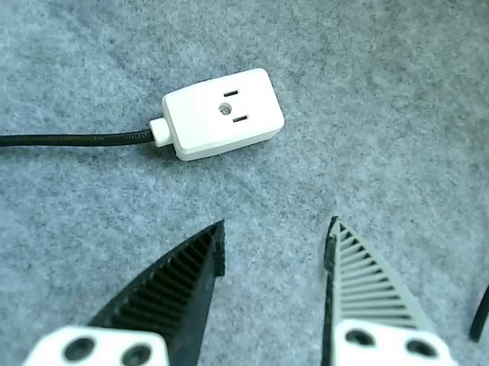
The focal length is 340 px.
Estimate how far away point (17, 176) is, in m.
0.146
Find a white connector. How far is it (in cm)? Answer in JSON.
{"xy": [226, 113], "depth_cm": 15.2}
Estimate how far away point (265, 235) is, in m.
0.163
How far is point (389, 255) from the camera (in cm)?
17.4
